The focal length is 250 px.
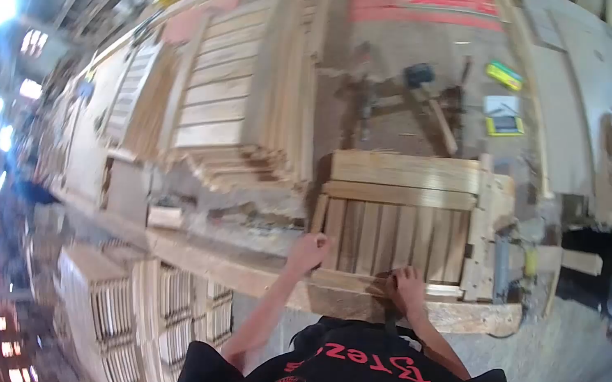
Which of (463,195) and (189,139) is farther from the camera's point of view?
(463,195)

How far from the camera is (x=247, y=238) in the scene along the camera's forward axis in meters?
0.845

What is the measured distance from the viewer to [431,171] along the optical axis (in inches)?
24.83

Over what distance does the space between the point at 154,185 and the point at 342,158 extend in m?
0.905

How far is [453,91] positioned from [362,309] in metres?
0.700

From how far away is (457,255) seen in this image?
23.14 inches

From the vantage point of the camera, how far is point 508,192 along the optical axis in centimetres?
54.2

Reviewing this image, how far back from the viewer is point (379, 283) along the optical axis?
0.653 metres

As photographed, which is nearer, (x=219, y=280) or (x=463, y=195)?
(x=463, y=195)

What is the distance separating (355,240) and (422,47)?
0.675 metres

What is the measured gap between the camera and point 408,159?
2.175 ft

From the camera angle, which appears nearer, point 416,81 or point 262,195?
point 416,81

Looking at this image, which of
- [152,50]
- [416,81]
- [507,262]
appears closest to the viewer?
[507,262]

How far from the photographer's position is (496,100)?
0.576 m

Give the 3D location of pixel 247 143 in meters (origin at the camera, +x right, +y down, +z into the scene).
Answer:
(-0.108, -0.087, 0.455)

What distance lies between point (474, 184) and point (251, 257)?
729 mm

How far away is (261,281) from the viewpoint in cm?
78.1

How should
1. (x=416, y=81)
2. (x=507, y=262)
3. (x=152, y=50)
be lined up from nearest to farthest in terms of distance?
1. (x=507, y=262)
2. (x=416, y=81)
3. (x=152, y=50)

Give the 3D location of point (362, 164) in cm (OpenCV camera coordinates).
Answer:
(15.6, -7.3, 68.6)

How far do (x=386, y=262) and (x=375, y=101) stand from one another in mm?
481

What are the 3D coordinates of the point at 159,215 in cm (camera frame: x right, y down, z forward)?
(-63.9, 11.1, 97.1)

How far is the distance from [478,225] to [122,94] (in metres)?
1.362

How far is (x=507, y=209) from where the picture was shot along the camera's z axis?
539 millimetres
